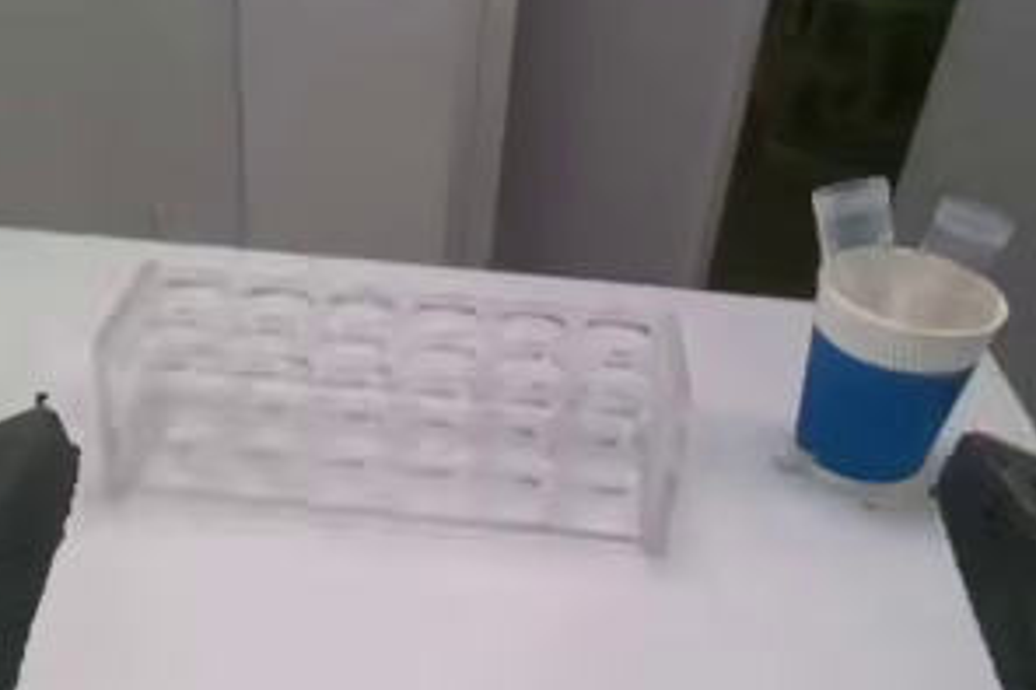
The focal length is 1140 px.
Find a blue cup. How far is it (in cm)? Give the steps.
Location: (915, 309)
Edge pixels: (824, 471), (931, 258)
Span in the image = √((931 − 824)² + (471 − 258)²) = 238 px
Physical span ≈ 10.3 cm
Distance from the camera = focal length × physical span ÷ span in the image = 1140 × 10.3 ÷ 238 = 49.3 cm
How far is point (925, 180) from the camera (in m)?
1.55
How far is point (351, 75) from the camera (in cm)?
122.6
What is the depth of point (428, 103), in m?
1.15
